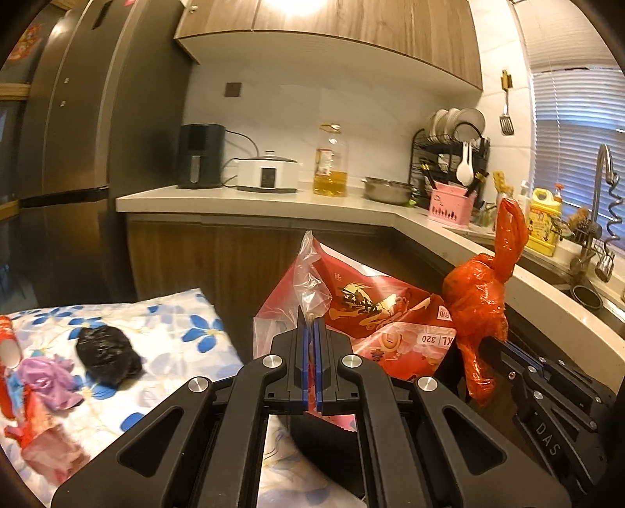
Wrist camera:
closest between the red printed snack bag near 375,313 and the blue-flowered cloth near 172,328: red printed snack bag
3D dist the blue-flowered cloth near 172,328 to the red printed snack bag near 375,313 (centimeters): 36.0
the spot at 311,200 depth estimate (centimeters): 79.9
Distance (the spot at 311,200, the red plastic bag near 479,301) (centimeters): 70.6
